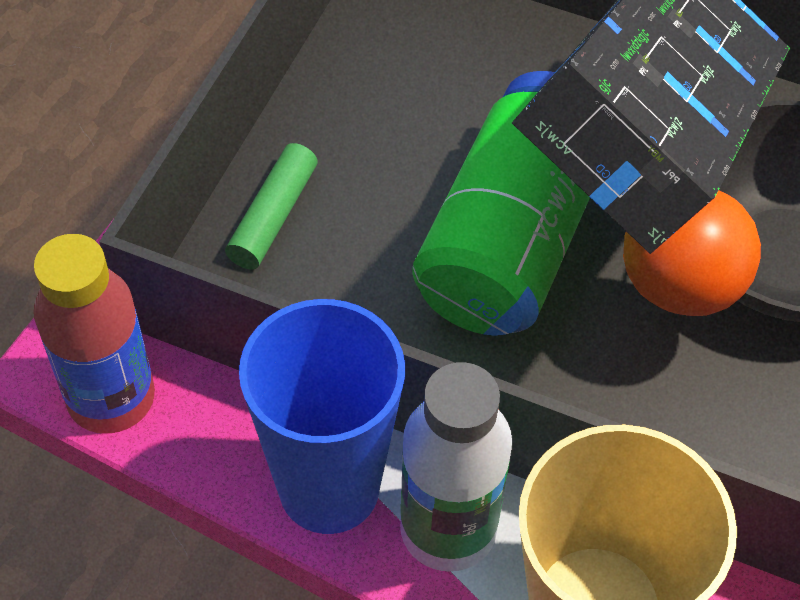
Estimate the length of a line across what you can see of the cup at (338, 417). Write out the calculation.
Actual span ≈ 6.5 cm
Edge pixels: (244, 397), (392, 430)
Apparent span = sqrt((392 - 244)^2 + (430 - 397)^2) = 152 px
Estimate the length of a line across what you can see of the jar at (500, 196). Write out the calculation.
Actual span ≈ 6.4 cm
Edge pixels: (458, 175), (573, 232)
Apparent span = sqrt((573 - 458)^2 + (232 - 175)^2) = 128 px
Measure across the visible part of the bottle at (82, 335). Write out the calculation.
Actual span ≈ 4.3 cm
Edge pixels: (45, 349), (136, 317)
Apparent span = sqrt((136 - 45)^2 + (349 - 317)^2) = 96 px
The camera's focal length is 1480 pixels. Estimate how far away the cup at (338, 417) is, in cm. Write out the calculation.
Distance = focal length * actual span / apparent span = 1480 * 6.5 / 152 = 63.3 cm
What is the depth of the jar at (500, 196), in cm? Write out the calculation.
Distance = focal length * actual span / apparent span = 1480 * 6.4 / 128 = 74.0 cm
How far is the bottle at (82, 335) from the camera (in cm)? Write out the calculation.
Distance = focal length * actual span / apparent span = 1480 * 4.3 / 96 = 66.3 cm
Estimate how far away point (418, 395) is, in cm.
68.6
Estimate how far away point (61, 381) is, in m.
0.688
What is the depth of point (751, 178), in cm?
79.4
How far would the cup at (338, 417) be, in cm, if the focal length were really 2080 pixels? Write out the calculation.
Distance = focal length * actual span / apparent span = 2080 * 6.5 / 152 = 88.9 cm
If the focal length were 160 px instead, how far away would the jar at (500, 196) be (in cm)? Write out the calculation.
Distance = focal length * actual span / apparent span = 160 * 6.4 / 128 = 8.0 cm
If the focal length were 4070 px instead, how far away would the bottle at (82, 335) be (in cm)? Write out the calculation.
Distance = focal length * actual span / apparent span = 4070 * 4.3 / 96 = 182.3 cm
